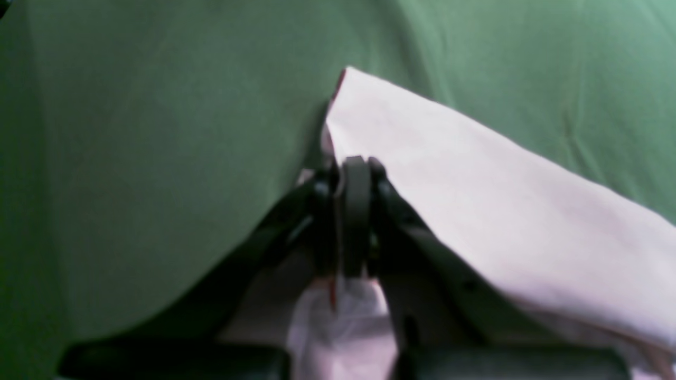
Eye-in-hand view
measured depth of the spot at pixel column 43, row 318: 121 millimeters
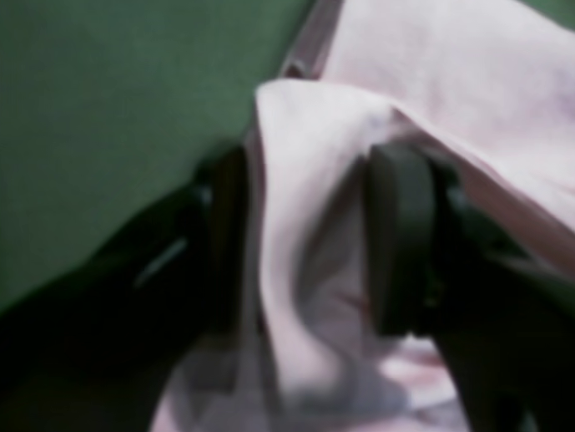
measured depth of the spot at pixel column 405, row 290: 91 millimeters
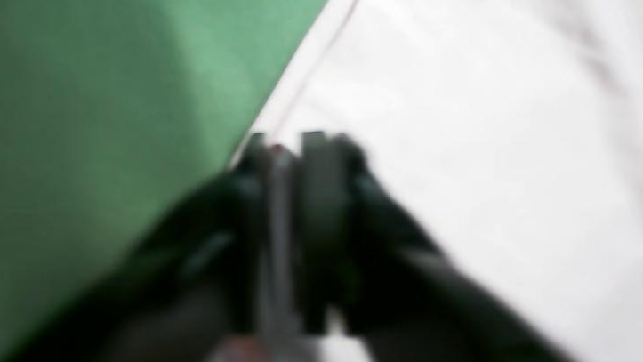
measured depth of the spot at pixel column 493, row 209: 237 millimeters
